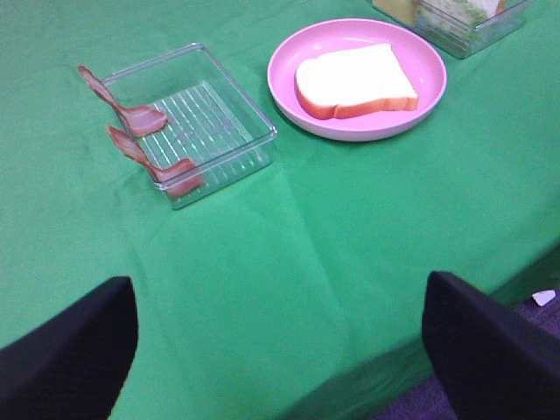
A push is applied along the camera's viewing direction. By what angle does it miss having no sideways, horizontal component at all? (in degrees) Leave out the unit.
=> 35
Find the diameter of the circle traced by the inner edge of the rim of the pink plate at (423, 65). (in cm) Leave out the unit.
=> 18.9
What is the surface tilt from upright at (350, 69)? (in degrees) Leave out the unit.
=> 88
